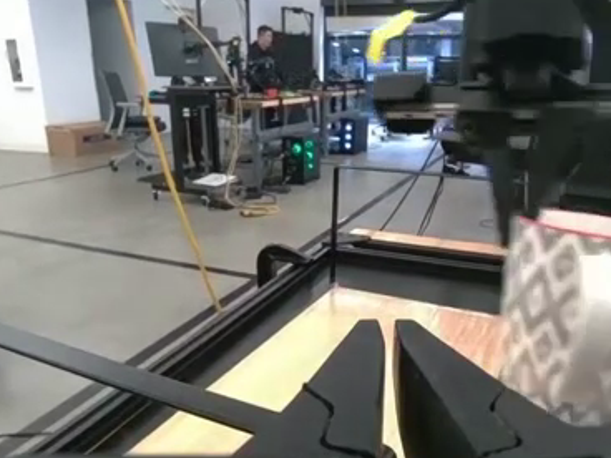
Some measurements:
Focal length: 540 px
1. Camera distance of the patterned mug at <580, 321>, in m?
0.243 metres
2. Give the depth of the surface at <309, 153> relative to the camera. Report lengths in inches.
185.1 inches
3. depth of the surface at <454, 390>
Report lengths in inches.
2.8 inches
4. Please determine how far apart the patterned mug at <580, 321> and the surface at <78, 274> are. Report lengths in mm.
2896 millimetres
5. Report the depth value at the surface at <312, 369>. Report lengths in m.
0.421 metres
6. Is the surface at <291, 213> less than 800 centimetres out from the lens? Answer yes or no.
yes
